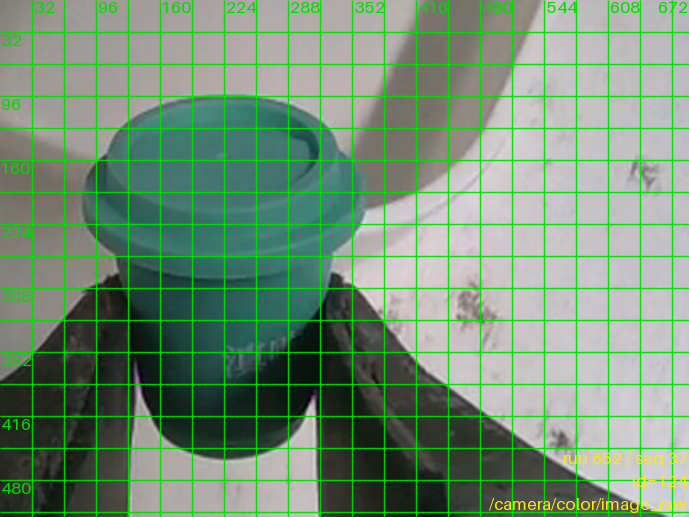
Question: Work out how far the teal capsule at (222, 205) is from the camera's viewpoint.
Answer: The teal capsule at (222, 205) sits about 0.117 m away.

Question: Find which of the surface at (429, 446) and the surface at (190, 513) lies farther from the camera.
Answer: The surface at (190, 513) is the farther one.

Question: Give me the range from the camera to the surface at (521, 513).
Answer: I'd say 0.076 m.

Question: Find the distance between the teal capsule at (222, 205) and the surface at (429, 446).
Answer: roughly 0.041 m

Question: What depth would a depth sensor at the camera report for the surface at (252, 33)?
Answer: About 0.309 m from the camera.

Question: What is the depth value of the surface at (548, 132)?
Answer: I'd estimate 0.301 m.

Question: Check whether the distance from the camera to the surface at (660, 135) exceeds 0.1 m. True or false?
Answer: True.

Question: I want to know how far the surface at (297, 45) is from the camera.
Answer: 0.308 m or so.

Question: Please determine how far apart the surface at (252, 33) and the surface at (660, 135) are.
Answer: Estimated: 0.126 m.

